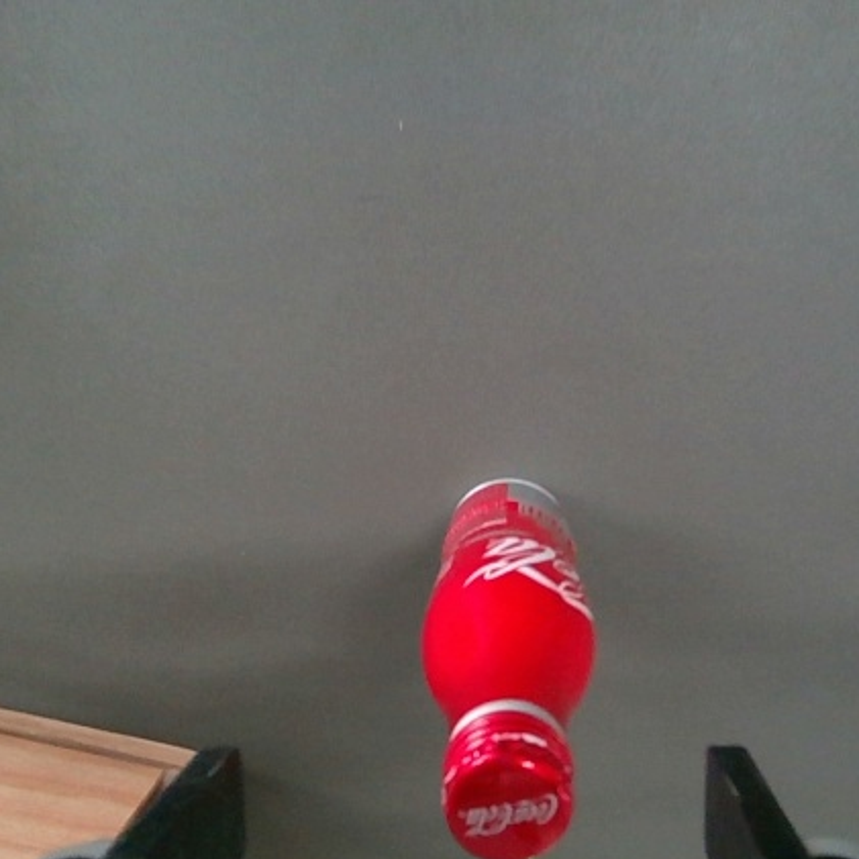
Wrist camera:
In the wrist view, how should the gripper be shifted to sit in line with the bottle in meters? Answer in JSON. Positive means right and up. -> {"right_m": 0.008, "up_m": 0.014}
